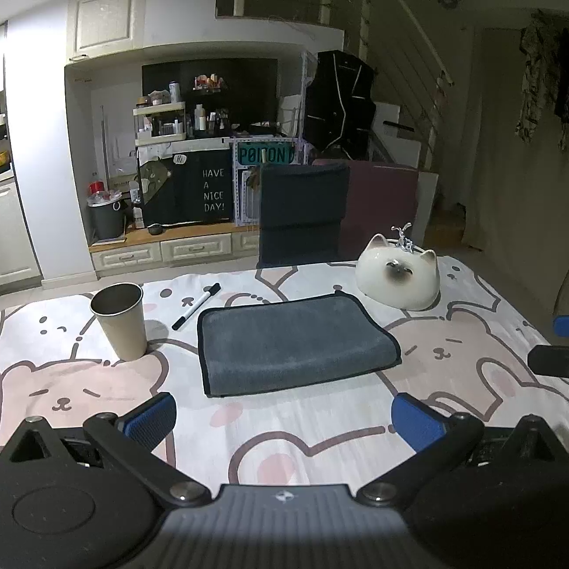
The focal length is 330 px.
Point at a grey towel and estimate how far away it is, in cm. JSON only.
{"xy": [258, 348], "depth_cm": 50.1}
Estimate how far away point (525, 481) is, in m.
0.051
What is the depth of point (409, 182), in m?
1.974
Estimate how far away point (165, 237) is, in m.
2.028
